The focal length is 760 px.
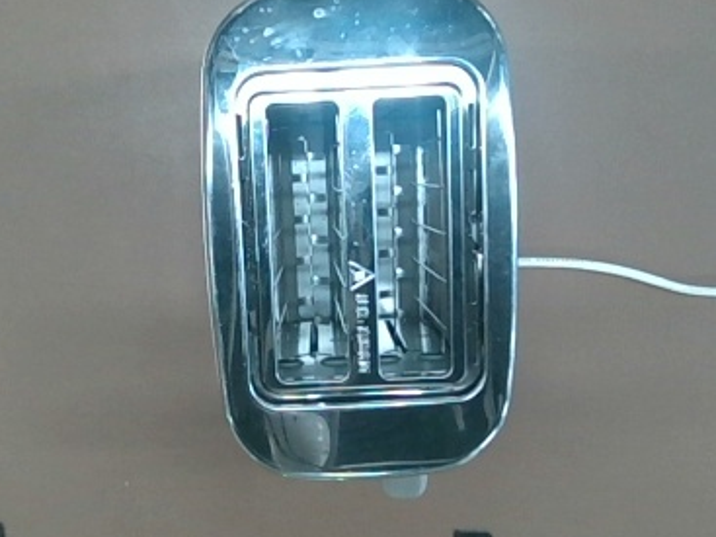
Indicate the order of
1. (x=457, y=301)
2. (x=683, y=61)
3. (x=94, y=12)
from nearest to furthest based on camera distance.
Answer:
(x=457, y=301) < (x=94, y=12) < (x=683, y=61)

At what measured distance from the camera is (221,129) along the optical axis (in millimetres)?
368

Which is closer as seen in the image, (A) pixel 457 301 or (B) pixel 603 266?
(A) pixel 457 301

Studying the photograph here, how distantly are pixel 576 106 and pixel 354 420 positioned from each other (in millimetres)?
304

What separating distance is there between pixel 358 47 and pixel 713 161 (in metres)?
0.330

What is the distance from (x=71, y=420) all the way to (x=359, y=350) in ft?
0.949

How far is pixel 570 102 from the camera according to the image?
0.558 metres

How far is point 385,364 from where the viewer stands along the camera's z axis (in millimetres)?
398

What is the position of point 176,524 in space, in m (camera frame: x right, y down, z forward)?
(-0.141, 0.199, 0.575)

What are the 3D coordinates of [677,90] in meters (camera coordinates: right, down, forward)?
(0.228, -0.127, 0.563)

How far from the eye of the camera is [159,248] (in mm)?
549

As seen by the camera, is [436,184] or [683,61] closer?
[436,184]

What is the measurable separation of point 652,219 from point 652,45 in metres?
0.124

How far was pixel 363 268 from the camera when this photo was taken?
0.379 metres

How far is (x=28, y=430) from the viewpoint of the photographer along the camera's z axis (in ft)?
1.829

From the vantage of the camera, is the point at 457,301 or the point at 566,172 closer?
the point at 457,301

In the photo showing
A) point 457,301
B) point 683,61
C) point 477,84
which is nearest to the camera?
point 477,84

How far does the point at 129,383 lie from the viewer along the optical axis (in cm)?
55.9

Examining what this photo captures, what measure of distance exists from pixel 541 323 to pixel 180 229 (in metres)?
0.277

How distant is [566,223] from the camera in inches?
22.40

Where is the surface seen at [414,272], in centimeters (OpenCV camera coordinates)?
(3.3, 0.2, 46.0)

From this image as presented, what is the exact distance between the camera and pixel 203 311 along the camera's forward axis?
557 millimetres

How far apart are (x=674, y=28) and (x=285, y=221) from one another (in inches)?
13.14
